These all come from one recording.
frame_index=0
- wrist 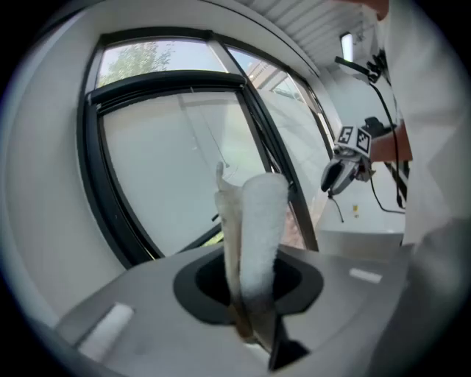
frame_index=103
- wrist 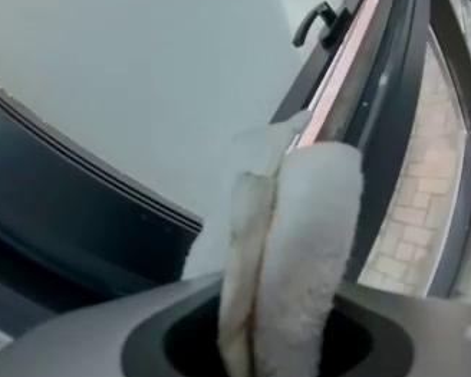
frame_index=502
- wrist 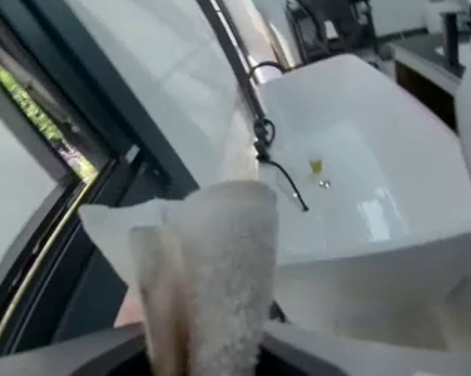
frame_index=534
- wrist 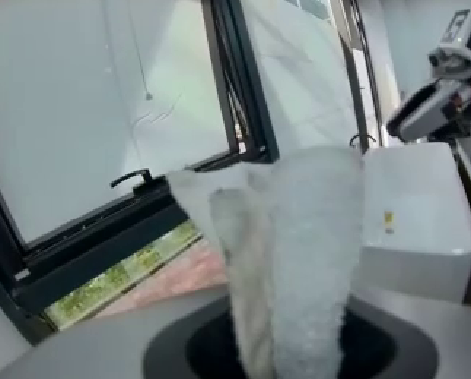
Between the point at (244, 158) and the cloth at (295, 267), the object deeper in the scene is the point at (244, 158).
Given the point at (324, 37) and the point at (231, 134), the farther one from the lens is the point at (324, 37).
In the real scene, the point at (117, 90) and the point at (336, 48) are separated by 150cm, point to point.
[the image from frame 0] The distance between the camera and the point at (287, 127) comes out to 93cm.
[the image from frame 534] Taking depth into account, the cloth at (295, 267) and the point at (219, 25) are 89cm apart.
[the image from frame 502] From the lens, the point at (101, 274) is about 22cm away.
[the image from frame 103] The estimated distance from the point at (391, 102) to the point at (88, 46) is 32cm.
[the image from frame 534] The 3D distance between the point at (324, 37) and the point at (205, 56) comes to 98cm.
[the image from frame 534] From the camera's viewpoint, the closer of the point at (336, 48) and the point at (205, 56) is the point at (205, 56).
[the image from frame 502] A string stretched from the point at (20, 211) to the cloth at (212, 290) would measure 34cm.
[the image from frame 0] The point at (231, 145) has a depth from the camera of 63cm.
